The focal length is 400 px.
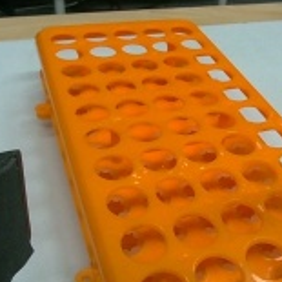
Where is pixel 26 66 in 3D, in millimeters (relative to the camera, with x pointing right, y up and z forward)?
(-96, 63, 347)

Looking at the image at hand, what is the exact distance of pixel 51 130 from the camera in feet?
0.933

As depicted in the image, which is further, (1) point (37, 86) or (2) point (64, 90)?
(1) point (37, 86)

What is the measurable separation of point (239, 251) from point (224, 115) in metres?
0.095

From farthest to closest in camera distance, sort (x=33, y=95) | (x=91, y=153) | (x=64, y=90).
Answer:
(x=33, y=95) → (x=64, y=90) → (x=91, y=153)

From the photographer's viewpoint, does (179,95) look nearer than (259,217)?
No

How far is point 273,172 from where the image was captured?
0.629 feet

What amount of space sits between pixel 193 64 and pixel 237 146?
8.2 cm

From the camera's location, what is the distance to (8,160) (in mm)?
84

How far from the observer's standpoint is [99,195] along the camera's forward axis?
0.175 metres

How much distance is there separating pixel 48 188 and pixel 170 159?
8.5 centimetres

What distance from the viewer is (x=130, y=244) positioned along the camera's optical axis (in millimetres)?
161

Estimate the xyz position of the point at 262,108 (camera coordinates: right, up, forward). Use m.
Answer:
(0.074, 0.020, 0.234)

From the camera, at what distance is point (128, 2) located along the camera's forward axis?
2.025m

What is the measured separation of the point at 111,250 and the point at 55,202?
0.088 m

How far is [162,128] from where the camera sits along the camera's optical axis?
21.4 centimetres

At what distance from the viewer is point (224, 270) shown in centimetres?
15.2
